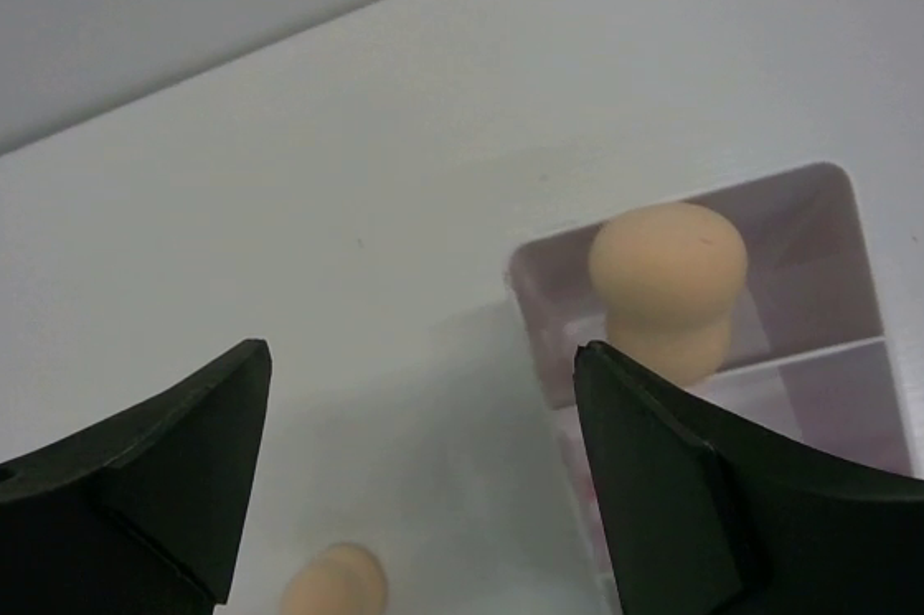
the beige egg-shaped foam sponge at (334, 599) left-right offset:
Left by 3.8 centimeters.
